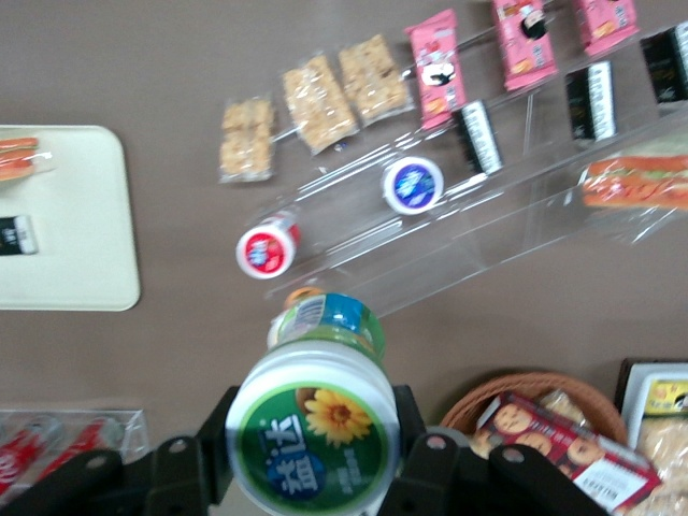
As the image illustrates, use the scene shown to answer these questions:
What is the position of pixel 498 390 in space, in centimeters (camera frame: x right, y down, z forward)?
(22.0, 19.5, 60.8)

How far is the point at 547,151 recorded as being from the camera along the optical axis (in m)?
0.559

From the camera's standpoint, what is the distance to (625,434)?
603 millimetres

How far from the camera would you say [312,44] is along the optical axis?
1.751ft

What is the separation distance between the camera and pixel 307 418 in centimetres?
12.4

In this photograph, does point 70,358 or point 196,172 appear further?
point 70,358

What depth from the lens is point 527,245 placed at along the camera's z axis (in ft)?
1.944

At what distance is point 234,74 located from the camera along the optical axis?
544mm

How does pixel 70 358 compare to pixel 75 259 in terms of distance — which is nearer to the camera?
pixel 75 259

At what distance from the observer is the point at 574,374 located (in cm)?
64.4

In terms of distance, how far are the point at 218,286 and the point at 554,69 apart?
0.528 meters

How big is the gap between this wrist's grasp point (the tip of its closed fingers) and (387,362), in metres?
0.505

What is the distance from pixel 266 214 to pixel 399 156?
7.98 inches

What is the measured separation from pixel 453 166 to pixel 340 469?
1.646 feet

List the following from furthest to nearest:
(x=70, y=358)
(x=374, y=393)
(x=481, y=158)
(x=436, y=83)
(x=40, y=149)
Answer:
(x=70, y=358) → (x=40, y=149) → (x=436, y=83) → (x=481, y=158) → (x=374, y=393)

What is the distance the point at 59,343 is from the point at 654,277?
2.980 feet

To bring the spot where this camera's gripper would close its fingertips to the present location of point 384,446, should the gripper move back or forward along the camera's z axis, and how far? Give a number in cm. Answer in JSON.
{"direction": "back", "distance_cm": 3.1}

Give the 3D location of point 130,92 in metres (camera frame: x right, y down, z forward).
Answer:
(-0.293, -0.223, 0.552)

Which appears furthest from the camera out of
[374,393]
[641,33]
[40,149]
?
[40,149]

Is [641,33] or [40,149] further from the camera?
[40,149]

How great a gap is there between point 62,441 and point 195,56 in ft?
2.035

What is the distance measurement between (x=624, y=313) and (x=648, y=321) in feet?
0.137

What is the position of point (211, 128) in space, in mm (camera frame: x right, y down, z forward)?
(-187, -177, 561)

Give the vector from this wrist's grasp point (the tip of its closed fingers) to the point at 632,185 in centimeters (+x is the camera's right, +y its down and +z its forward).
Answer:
(27.2, -12.1, 22.5)

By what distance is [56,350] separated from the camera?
2.118ft

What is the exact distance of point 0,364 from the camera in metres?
0.653

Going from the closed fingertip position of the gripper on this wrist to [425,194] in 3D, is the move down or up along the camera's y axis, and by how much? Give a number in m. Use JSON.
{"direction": "up", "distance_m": 0.117}
